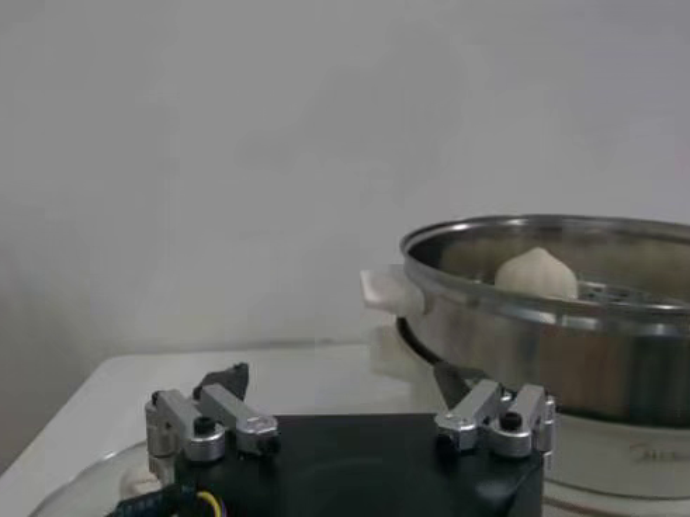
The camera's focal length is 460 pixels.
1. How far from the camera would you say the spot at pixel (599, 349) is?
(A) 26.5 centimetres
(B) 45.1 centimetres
A
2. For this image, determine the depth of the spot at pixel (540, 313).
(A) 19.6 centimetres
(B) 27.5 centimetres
B
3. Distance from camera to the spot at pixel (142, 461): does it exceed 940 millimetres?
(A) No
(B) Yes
A
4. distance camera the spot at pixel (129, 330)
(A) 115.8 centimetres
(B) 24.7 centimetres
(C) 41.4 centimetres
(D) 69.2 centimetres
D
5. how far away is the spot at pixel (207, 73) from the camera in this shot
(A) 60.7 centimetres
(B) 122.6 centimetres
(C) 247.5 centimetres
A
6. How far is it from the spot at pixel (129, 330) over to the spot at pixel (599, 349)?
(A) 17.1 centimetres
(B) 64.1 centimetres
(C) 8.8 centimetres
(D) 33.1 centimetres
B
